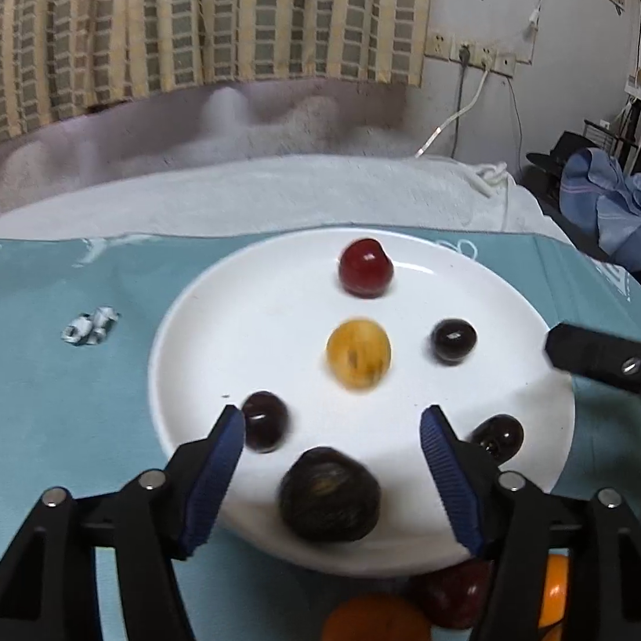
Give me the depth of the white plate. (in cm)
Somewhere near 25.2 centimetres.
To pick up the red fruit near column 365, row 268, how wide is it across? (in cm)
Somewhere near 4.1 centimetres.
Say which is nearer to the lens: the yellow fruit near column 358, row 355 or the red fruit near column 365, row 268.
Should be the yellow fruit.
Tell me the distance from the viewpoint to the larger dark fruit near column 329, row 495. (in cm)
Roughly 13.5 centimetres from the viewpoint.
